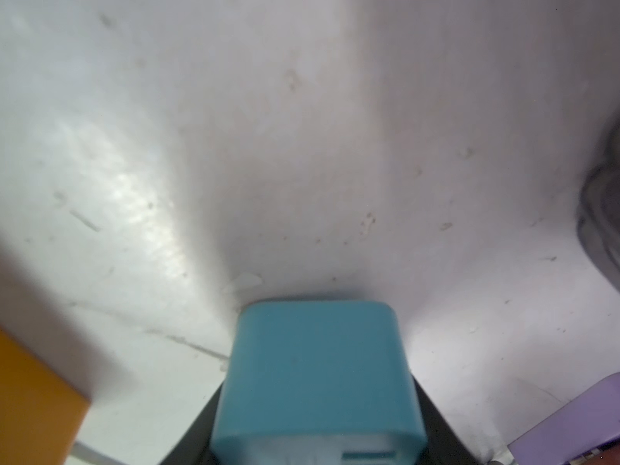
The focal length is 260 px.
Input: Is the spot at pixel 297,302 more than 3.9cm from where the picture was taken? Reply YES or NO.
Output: YES
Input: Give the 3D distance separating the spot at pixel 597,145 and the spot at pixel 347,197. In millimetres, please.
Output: 72mm
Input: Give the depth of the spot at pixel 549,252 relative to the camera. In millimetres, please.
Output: 93mm
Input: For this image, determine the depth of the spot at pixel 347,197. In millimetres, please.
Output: 63mm
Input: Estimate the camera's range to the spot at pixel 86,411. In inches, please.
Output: 4in
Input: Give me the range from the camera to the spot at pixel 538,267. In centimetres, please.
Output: 10cm
